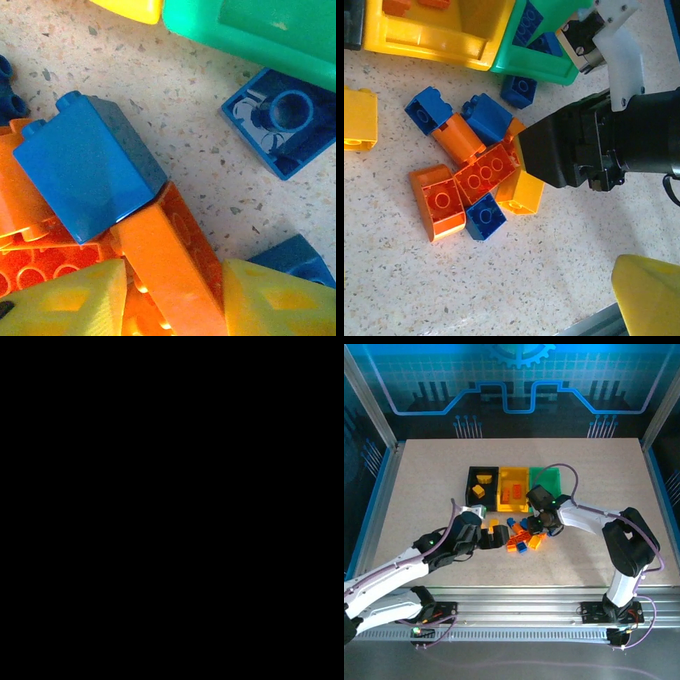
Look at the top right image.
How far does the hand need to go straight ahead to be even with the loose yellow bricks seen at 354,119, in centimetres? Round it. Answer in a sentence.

In the gripper's forward direction, the gap from the tips to the loose yellow bricks seen at 354,119 measures 12 centimetres.

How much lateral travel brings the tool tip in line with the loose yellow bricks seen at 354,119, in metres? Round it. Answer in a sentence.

The lateral offset of the loose yellow bricks seen at 354,119 from the gripper fingertips is 0.09 metres left.

